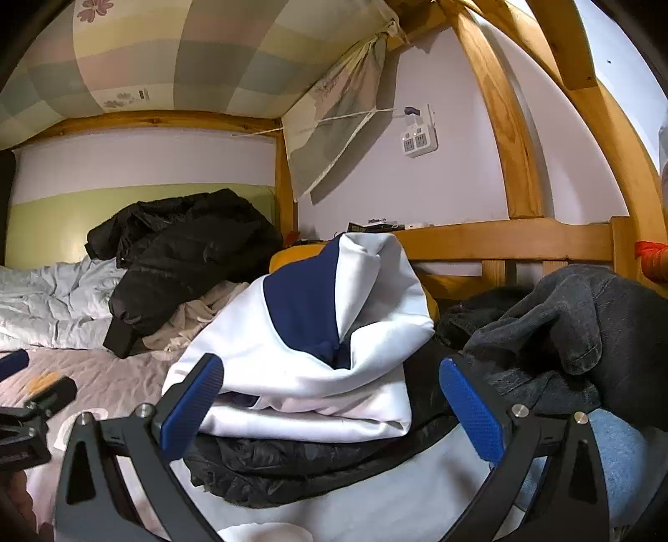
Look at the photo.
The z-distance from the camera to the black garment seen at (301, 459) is 6 in.
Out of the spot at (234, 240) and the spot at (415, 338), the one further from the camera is the spot at (234, 240).
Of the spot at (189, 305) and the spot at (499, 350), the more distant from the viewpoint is the spot at (189, 305).
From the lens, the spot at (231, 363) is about 7 in away.
